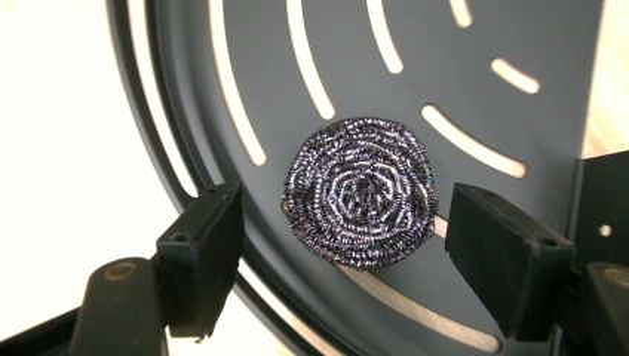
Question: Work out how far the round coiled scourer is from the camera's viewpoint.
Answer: 11.8 centimetres.

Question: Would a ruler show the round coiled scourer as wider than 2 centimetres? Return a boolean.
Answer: True

